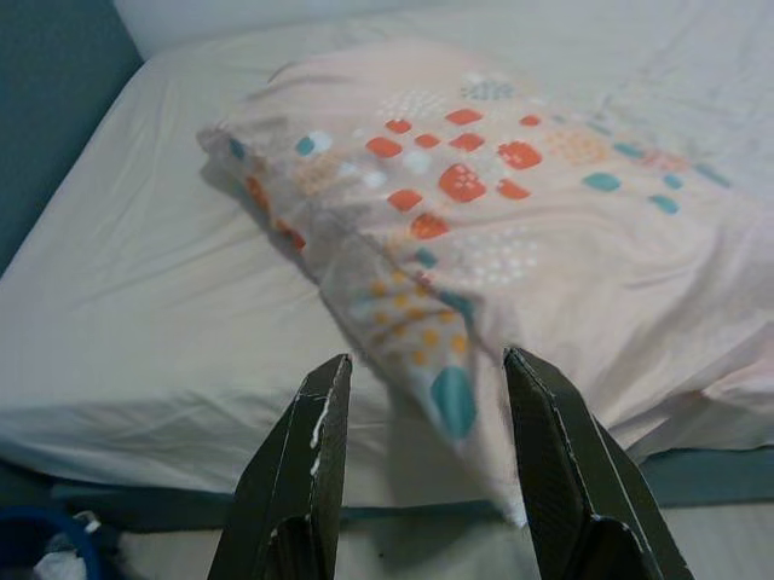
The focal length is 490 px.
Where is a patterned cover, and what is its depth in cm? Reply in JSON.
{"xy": [466, 220], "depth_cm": 39.3}
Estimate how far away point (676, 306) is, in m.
0.34
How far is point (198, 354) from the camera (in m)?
0.52
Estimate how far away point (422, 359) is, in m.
0.38
